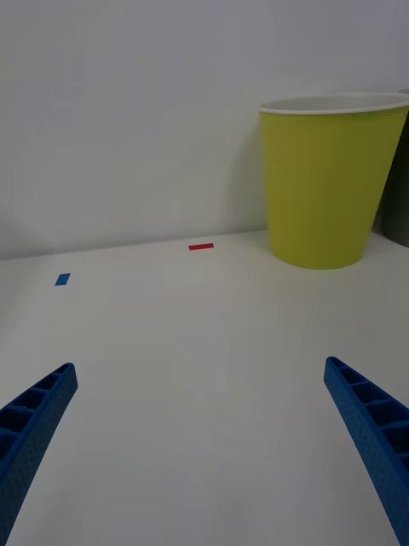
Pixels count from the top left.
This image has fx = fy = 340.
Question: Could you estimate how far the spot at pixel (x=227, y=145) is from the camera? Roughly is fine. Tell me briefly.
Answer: 58 cm, roughly.

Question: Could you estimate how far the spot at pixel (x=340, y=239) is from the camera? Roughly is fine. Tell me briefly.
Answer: 49 cm, roughly.

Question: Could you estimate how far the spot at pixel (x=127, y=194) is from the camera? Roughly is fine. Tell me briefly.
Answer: 61 cm, roughly.

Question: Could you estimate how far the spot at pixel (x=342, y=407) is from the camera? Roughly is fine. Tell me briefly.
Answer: 13 cm, roughly.

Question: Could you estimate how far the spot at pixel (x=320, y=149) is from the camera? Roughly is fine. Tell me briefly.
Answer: 41 cm, roughly.

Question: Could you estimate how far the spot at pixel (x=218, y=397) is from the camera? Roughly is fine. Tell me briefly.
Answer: 33 cm, roughly.

